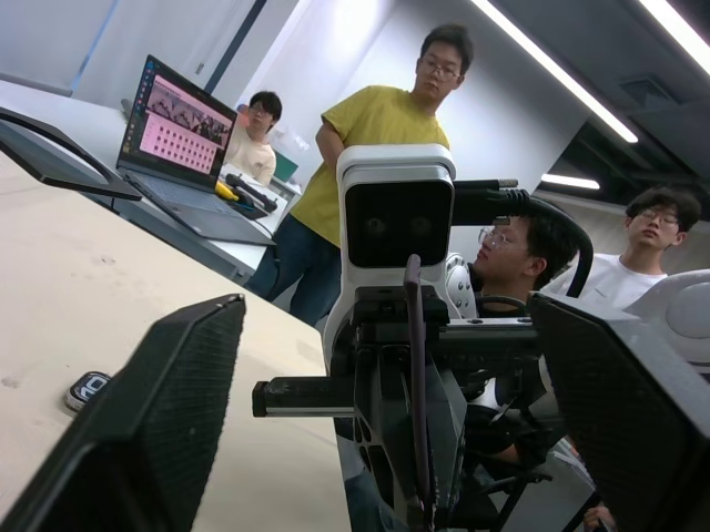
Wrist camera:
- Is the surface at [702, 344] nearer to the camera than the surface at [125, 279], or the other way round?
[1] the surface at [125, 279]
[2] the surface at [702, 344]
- 2
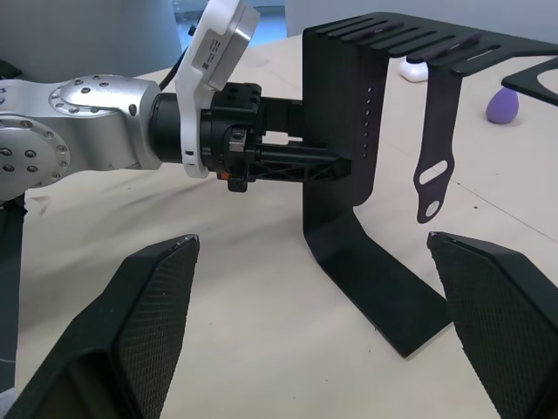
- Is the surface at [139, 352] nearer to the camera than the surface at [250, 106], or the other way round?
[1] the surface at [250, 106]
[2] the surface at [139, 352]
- 2
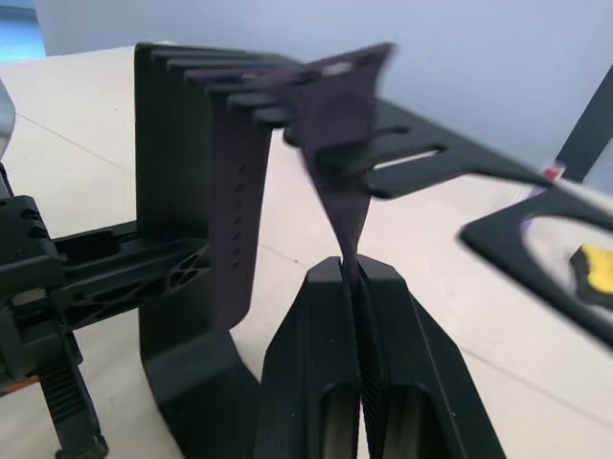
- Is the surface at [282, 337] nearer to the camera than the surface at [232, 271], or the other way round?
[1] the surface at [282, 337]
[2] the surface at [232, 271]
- 1
